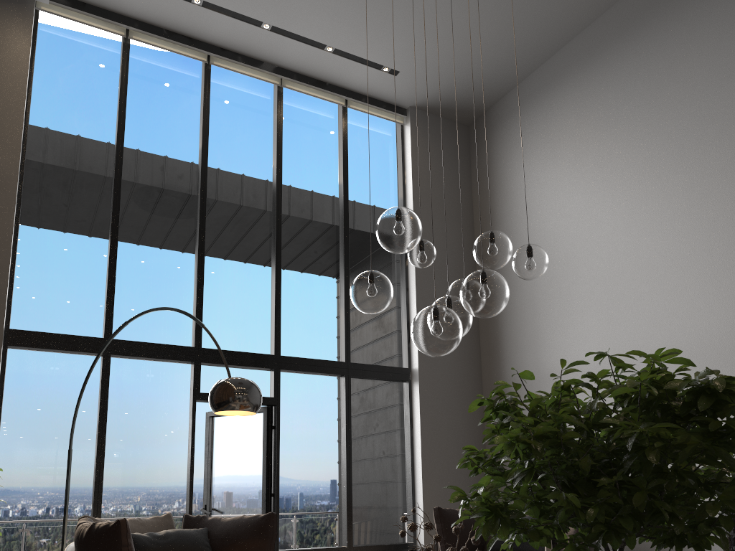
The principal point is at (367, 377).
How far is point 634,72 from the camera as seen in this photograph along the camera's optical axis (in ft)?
20.4

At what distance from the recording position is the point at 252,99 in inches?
288

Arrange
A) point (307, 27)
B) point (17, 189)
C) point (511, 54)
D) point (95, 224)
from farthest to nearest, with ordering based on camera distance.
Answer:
1. point (511, 54)
2. point (307, 27)
3. point (95, 224)
4. point (17, 189)

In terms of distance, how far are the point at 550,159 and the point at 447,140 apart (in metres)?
1.70

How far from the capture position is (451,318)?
9.15 feet

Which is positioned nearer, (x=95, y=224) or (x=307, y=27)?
(x=95, y=224)

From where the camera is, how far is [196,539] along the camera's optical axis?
4.40 meters

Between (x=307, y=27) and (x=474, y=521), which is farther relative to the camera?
(x=307, y=27)

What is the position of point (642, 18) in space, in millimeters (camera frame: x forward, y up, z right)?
(6178, 3536, 2700)

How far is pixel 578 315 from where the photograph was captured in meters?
6.60

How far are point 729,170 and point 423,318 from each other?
4.01m

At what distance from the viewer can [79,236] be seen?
6.13 meters

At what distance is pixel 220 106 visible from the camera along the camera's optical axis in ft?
23.3

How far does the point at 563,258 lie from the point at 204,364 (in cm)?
401

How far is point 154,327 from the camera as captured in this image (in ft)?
20.7

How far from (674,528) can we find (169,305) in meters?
6.42

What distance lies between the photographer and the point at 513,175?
7.69 meters

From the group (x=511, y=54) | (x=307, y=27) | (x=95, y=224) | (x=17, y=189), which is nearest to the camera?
(x=17, y=189)

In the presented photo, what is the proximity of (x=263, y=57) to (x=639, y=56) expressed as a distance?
13.2ft

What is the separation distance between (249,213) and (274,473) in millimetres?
2912

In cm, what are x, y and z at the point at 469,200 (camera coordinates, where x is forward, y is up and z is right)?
(834, 235, 135)

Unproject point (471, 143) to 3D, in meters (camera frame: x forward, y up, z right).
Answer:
(8.49, 3.17, 1.41)

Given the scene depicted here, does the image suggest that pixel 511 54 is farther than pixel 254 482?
Yes
